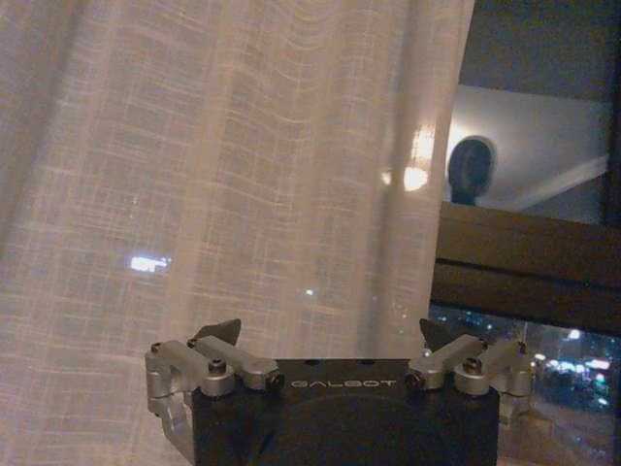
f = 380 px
The surface at [586, 413] lies at a distance from the surface at [178, 334] of about 45.3 centimeters.
The range from the camera to the surface at [147, 423] is 34.5 centimeters.
The surface at [143, 410] lies at roughly 34.6 centimeters from the camera.
Looking at the surface at [178, 334] and the surface at [586, 413], the one further back is the surface at [586, 413].
The surface at [143, 410] lies at a distance from the surface at [147, 423] of about 1.3 centimeters.
